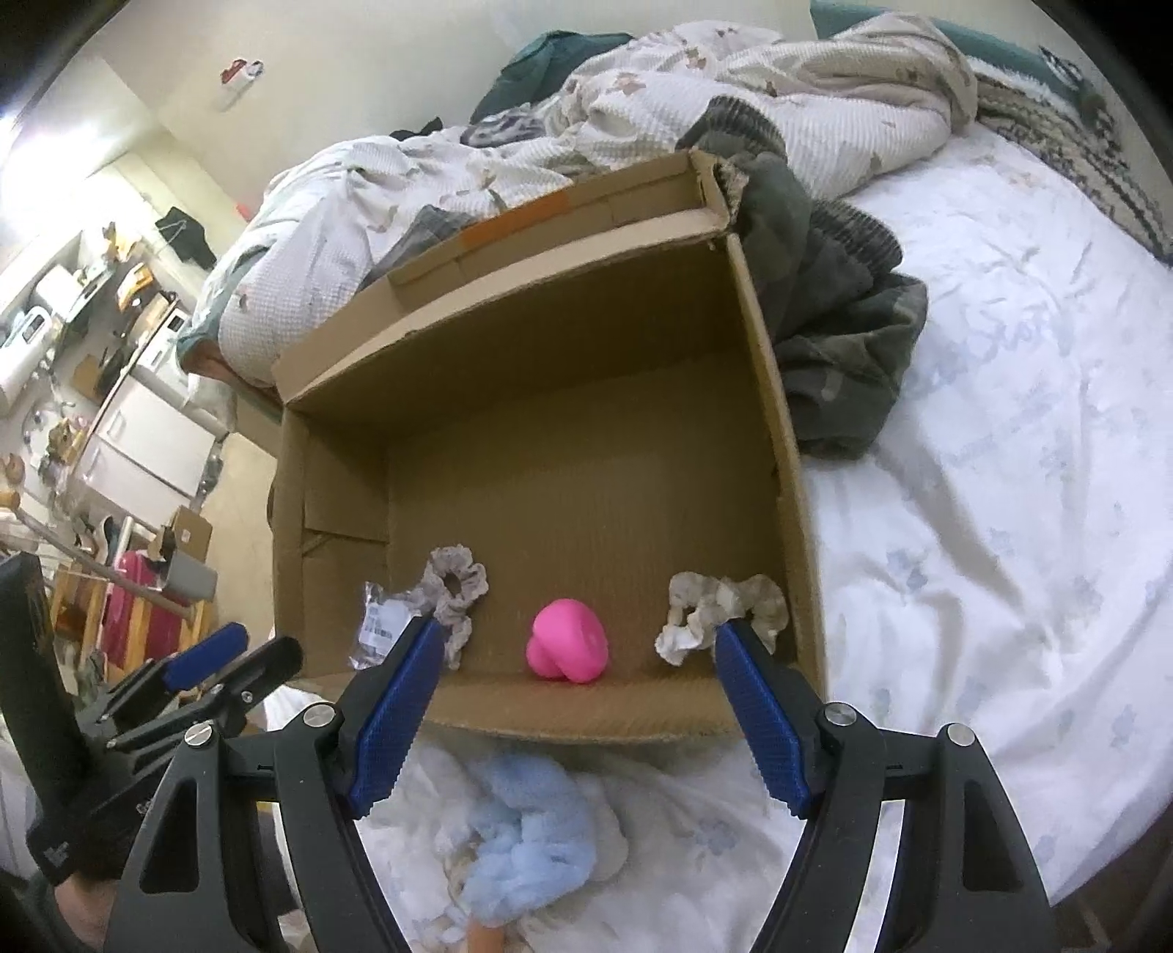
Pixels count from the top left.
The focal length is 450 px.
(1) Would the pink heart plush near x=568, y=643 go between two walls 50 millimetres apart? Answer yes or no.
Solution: yes
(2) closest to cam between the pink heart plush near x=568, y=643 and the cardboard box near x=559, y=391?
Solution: Depth-wise, of the pink heart plush near x=568, y=643 and the cardboard box near x=559, y=391, the nearer is the pink heart plush.
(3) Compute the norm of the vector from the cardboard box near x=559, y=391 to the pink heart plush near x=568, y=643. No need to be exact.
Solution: The vector from the cardboard box near x=559, y=391 to the pink heart plush near x=568, y=643 has a length of 16 centimetres.
